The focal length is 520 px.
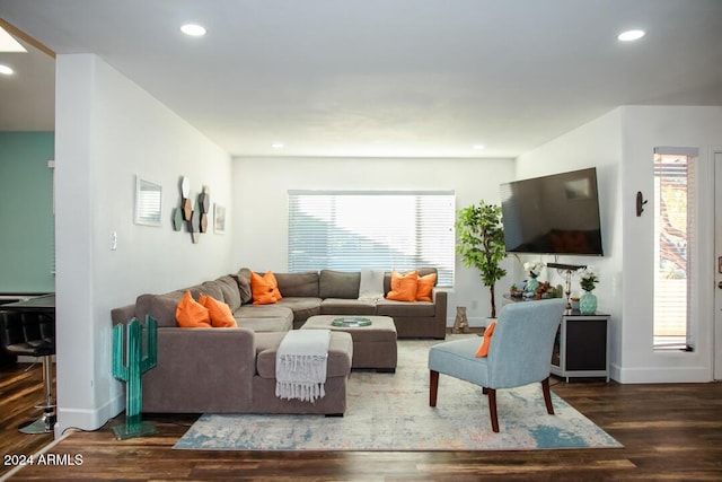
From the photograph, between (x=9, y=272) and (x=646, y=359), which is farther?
(x=9, y=272)

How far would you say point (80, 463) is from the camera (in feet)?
9.80

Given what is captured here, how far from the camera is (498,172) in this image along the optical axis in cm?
783

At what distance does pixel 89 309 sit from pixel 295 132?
3.14 meters

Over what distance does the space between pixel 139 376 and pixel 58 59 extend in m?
2.20

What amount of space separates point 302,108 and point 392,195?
3132 millimetres

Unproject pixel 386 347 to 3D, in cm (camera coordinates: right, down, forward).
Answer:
(24, 102, 502)

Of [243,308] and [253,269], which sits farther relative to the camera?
[253,269]

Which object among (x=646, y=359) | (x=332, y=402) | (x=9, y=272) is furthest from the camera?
(x=9, y=272)

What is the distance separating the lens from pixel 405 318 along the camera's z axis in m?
6.70

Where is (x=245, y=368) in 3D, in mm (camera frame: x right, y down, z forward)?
(-826, 911, 3738)

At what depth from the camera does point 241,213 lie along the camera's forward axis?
25.3 ft

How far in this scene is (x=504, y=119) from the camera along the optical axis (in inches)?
206

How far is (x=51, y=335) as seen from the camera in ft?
12.8

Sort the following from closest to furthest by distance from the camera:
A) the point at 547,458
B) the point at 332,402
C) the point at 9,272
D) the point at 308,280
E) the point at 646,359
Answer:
1. the point at 547,458
2. the point at 332,402
3. the point at 646,359
4. the point at 9,272
5. the point at 308,280

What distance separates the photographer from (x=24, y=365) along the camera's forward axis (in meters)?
5.27

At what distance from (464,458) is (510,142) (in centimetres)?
442

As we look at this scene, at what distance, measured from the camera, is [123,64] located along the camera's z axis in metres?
3.70

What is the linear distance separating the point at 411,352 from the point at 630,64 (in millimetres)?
3667

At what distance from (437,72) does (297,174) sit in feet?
13.9

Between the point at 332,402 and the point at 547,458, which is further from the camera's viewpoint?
the point at 332,402

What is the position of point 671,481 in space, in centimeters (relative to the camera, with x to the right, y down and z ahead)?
(167, 129, 281)

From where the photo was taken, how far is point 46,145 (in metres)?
5.99
